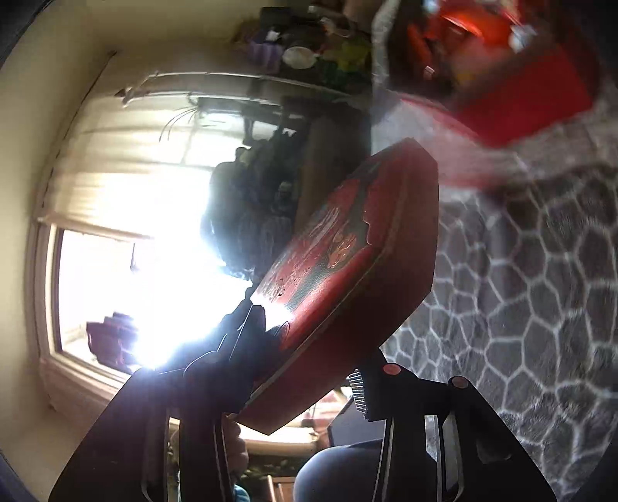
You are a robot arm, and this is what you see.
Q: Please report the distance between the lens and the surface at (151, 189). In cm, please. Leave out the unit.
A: 159.2
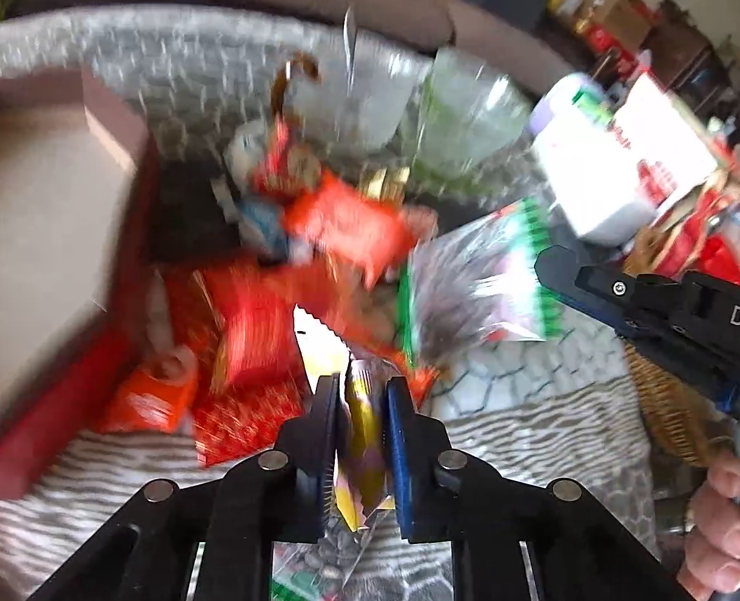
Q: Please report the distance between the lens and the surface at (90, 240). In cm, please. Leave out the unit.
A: 16.9
